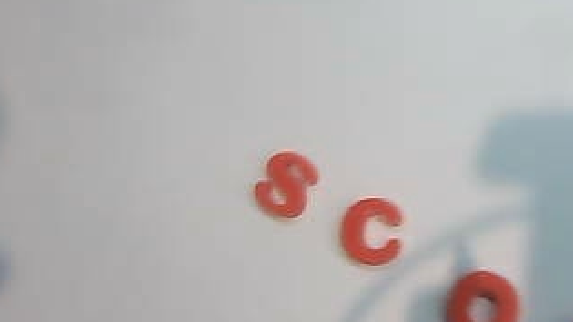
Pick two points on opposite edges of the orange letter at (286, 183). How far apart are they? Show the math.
Actual span ≈ 2.5 cm
Opposite edges: (271, 214), (300, 155)
Span in pixels = sqrt((300 - 271)^2 + (214 - 155)^2) = 66 px
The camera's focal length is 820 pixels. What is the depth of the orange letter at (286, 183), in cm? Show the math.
Depth = focal length * actual span / span in pixels = 820 * 2.5 / 66 = 31.1 cm
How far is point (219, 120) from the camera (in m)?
0.327
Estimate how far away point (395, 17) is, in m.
0.327
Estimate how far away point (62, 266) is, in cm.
32.2
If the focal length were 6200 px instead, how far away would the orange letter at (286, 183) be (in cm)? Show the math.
Depth = focal length * actual span / span in pixels = 6200 * 2.5 / 66 = 234.8 cm
